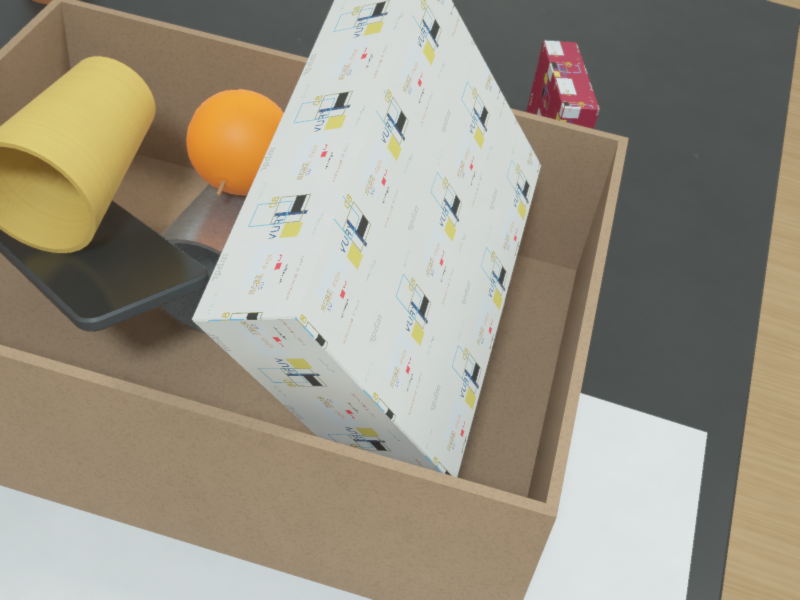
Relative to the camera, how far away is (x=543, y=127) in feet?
2.19

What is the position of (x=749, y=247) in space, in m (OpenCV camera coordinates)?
(0.269, -0.040, 0.790)

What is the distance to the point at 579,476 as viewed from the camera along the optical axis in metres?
0.62

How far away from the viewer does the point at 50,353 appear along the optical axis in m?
0.64

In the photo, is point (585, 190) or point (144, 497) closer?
point (144, 497)

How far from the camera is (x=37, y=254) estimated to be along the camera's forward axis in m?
0.59

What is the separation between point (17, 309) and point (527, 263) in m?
0.35

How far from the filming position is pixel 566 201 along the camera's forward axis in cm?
70.3

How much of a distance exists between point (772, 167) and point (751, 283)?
0.508ft

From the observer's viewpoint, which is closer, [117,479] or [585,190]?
[117,479]

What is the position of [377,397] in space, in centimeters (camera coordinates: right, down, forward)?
(-1.0, 4.5, 46.8)

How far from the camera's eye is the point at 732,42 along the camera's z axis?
1004 millimetres

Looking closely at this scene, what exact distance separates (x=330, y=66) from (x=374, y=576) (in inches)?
10.31

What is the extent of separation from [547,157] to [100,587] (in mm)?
383

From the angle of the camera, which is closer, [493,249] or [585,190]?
[493,249]

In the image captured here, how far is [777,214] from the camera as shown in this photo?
1943 millimetres

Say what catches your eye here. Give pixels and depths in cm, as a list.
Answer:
- box [379, 235]: 47.4 cm
- phone [109, 272]: 57.0 cm

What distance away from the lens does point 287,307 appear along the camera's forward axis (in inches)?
16.70
